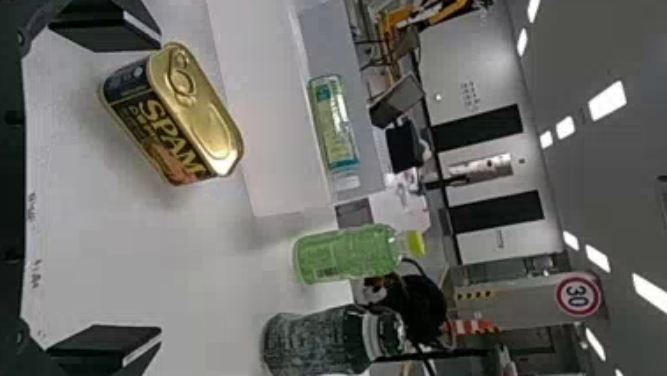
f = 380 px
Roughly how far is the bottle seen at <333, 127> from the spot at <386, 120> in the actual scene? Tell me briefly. Approximately 107 centimetres.
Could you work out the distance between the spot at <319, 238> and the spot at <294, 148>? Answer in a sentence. I'd say 14 centimetres.
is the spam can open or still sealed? Still sealed
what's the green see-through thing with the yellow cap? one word Bottle
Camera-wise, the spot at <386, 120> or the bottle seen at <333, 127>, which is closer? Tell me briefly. The bottle seen at <333, 127>, I think.
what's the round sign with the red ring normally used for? It tells drivers the speed limit.
